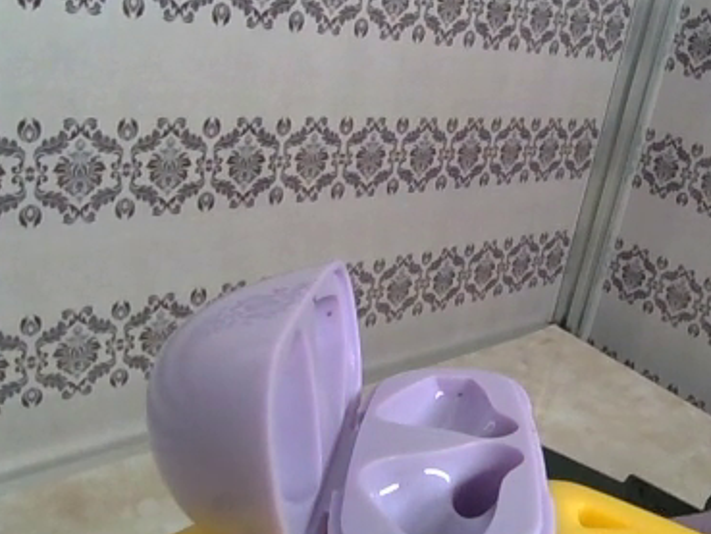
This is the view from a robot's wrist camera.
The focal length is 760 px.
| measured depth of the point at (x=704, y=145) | 764 mm |
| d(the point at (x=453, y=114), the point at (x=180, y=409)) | 648 mm |
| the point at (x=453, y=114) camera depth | 686 mm |
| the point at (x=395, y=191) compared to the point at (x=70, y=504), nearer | the point at (x=70, y=504) |
